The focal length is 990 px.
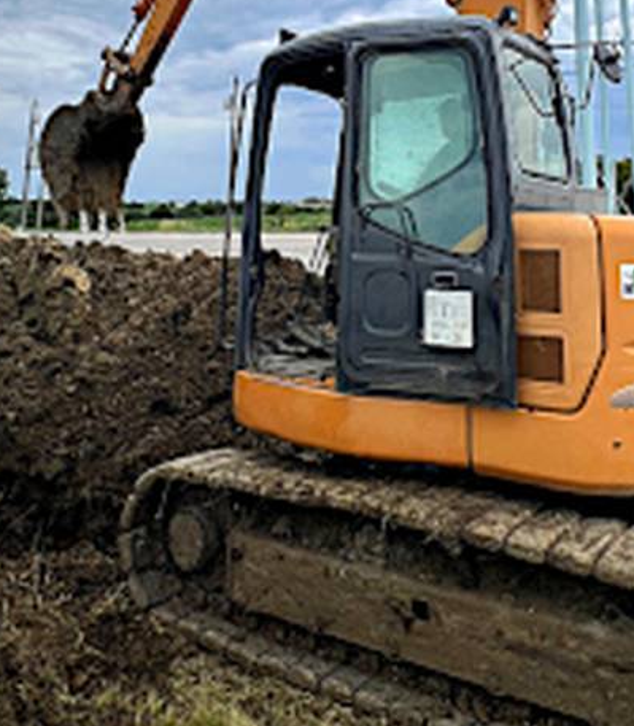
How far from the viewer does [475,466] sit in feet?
13.0

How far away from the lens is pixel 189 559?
491cm

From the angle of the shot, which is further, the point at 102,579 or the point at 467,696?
the point at 102,579

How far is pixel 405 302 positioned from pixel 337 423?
2.06ft

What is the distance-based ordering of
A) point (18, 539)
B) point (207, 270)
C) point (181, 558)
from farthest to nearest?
point (207, 270)
point (18, 539)
point (181, 558)

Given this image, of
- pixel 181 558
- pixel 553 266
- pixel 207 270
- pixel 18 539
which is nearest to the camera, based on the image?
pixel 553 266

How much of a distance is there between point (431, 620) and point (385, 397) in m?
0.90

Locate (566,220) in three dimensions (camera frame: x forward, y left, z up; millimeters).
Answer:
(3736, -954, 547)

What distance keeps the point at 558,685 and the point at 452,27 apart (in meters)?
2.59

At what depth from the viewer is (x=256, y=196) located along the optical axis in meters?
4.94

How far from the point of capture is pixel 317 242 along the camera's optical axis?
5.49 m

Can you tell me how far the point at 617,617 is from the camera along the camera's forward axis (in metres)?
3.61

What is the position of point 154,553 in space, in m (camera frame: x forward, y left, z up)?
(5.12, 0.81, -0.95)

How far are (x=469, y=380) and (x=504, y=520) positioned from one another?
55 centimetres

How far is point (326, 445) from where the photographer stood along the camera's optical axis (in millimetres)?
4376

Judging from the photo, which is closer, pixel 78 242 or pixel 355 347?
pixel 355 347

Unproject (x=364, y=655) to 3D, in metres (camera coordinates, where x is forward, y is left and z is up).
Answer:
(4.31, -0.21, -1.23)

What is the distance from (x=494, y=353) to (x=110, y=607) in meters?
2.37

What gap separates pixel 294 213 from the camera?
519 centimetres

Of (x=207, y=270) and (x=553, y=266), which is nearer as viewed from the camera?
(x=553, y=266)

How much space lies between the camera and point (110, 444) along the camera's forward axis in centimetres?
656

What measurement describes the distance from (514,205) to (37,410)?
4.21 meters

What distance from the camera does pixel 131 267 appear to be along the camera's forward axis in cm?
917
